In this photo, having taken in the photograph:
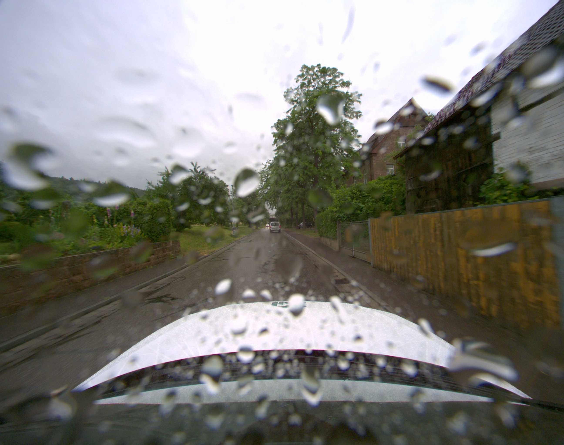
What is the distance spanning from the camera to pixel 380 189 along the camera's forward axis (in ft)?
37.4

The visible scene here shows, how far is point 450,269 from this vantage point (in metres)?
3.63

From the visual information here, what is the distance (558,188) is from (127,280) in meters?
11.5

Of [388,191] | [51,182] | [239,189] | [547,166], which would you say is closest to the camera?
[547,166]

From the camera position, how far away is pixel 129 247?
7363mm

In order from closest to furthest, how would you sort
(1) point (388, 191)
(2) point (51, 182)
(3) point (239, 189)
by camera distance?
(1) point (388, 191), (2) point (51, 182), (3) point (239, 189)

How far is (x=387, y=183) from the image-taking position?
11280 millimetres

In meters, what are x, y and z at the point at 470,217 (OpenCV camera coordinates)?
(2.80, -0.06, 3.21)

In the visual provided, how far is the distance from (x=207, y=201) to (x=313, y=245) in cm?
940

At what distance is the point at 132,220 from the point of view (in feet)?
31.8

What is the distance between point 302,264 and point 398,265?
3397 millimetres

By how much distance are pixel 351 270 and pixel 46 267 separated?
7.56 m

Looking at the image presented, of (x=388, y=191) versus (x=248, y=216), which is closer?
(x=388, y=191)

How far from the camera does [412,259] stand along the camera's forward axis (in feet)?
15.3

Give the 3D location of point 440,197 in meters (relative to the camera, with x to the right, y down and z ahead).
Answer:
(5.70, -0.86, 7.76)

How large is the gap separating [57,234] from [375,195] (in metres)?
12.3

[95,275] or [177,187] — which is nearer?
[95,275]

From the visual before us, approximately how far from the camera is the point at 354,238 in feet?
34.3

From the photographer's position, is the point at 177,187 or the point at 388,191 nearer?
the point at 388,191

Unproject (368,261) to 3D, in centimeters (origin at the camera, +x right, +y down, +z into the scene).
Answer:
(278, 133, 710)

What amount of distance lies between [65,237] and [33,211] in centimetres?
310

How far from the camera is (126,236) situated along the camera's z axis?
8690mm

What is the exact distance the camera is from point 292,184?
29081 mm
